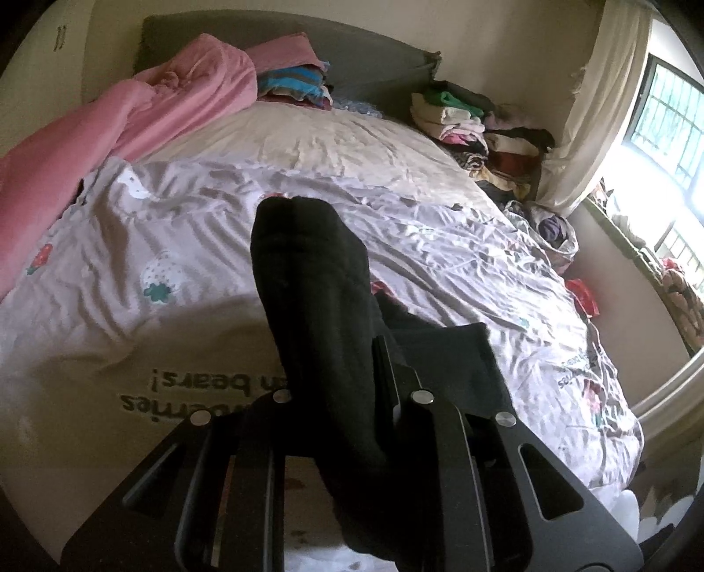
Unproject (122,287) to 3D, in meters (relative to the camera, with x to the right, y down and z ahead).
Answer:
(-0.272, 0.008, 0.236)

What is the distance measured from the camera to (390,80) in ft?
4.806

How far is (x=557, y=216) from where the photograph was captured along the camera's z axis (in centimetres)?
134.2

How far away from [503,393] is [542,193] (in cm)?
180.8

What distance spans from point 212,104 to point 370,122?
0.835 m

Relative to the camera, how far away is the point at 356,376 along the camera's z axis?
8.5 cm

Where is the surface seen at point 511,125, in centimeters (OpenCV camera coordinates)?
(106.9, -103.5, 136.5)

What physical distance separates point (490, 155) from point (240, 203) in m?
1.598

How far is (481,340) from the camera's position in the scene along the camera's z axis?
31.7cm

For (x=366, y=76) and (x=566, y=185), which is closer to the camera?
(x=566, y=185)

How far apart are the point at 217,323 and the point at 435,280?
0.321m

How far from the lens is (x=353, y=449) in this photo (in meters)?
0.068

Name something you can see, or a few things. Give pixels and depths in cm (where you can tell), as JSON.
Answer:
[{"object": "pale strawberry-print sheet", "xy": [154, 247], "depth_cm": 28.2}, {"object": "pink blanket", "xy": [132, 119]}, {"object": "small black garment", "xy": [308, 273]}]

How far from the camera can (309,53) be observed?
1.113 m

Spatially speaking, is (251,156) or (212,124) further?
(212,124)

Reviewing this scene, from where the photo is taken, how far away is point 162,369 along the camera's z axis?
0.203m

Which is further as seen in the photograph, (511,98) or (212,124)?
(511,98)

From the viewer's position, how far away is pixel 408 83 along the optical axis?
149.4cm
